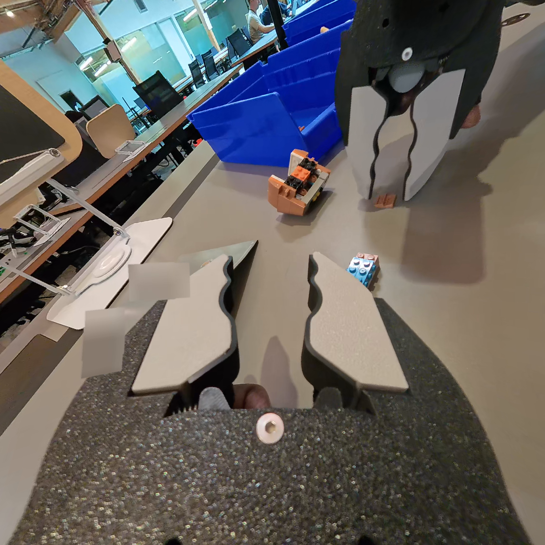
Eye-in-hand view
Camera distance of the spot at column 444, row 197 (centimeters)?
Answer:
20.1 cm.
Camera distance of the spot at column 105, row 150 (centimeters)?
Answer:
159.2 cm.
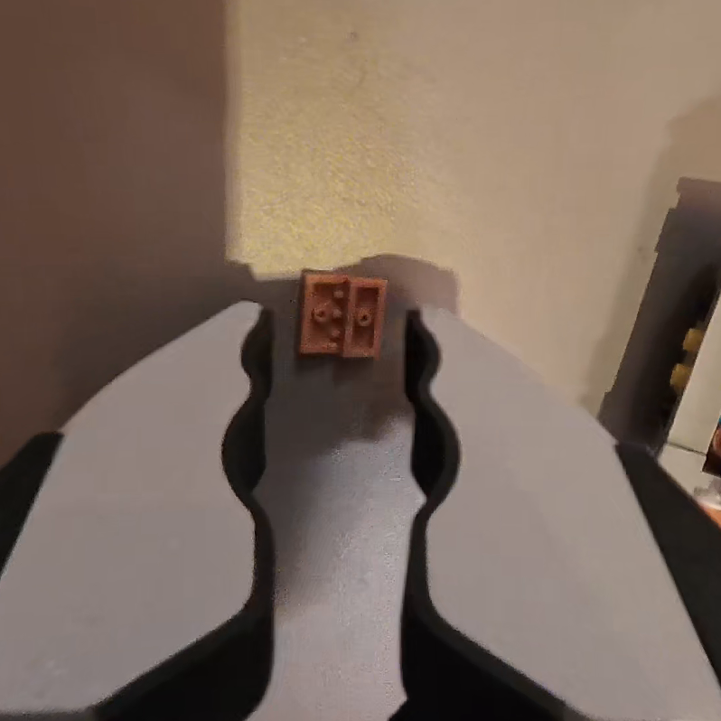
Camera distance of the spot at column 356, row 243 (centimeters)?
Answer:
14.6 cm.
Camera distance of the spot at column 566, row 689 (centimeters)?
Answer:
6.6 cm.
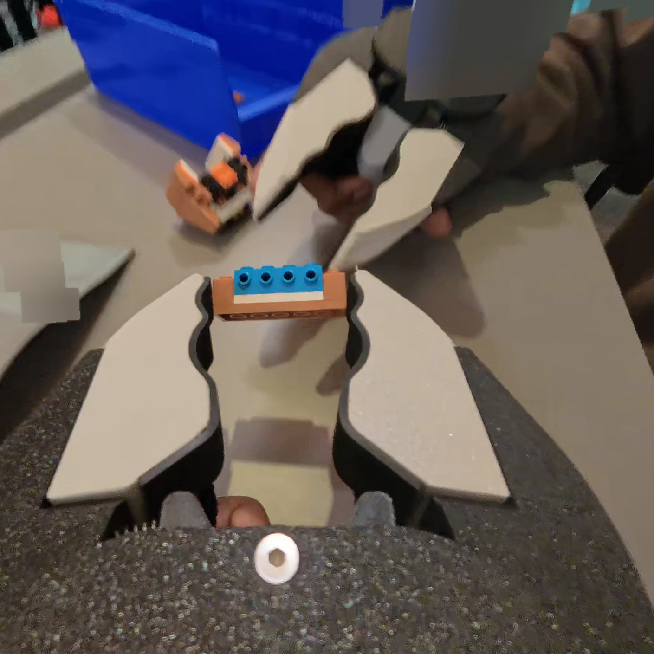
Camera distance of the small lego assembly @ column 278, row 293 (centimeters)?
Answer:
13.1 cm.
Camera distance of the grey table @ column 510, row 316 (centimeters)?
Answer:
26.5 cm.
